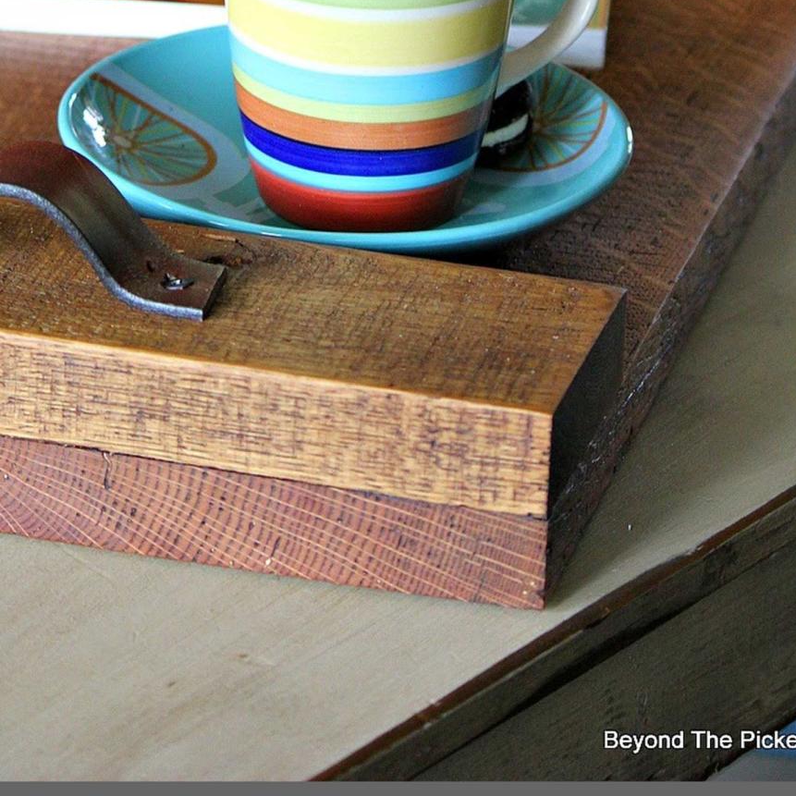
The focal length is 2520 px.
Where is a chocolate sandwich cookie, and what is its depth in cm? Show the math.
Pixel: (508, 124)
Edges: (487, 166), (527, 81)
Span in pixels = sqrt((527 - 487)**2 + (166 - 81)**2) = 94 px
Real span ~ 2.9 cm
Depth = focal length * real span / span in pixels = 2520 * 2.9 / 94 = 77.7 cm
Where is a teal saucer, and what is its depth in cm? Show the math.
Pixel: (214, 182)
Edges: (59, 123), (618, 175)
Span in pixels = sqrt((618 - 59)**2 + (175 - 123)**2) = 561 px
Real span ~ 17.0 cm
Depth = focal length * real span / span in pixels = 2520 * 17.0 / 561 = 76.4 cm
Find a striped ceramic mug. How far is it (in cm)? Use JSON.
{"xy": [377, 8], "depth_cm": 69.4}
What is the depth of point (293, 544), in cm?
67.6
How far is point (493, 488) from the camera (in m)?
0.651
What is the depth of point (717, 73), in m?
0.876
